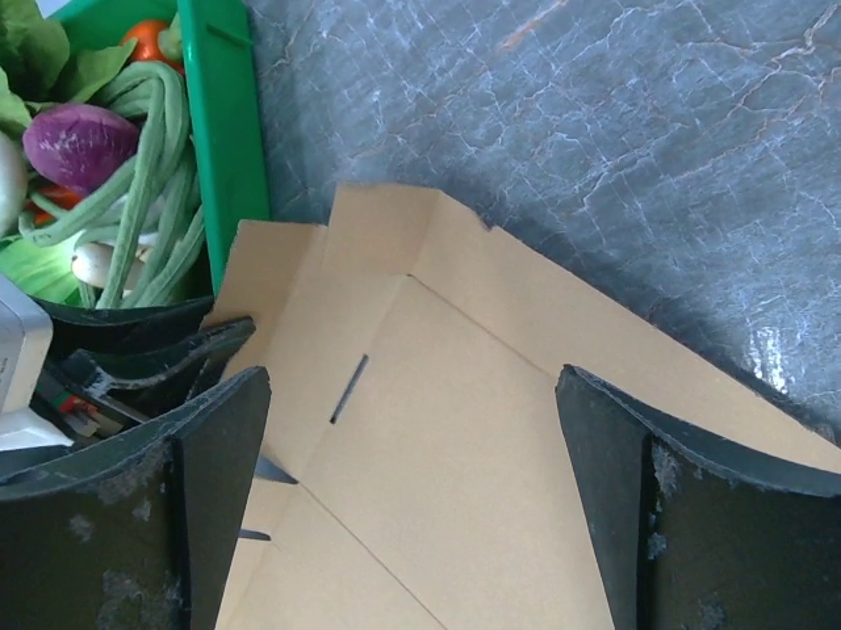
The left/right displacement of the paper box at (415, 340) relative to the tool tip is two millimetres to the right.
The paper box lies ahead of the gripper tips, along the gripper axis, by one hundred nine millimetres.
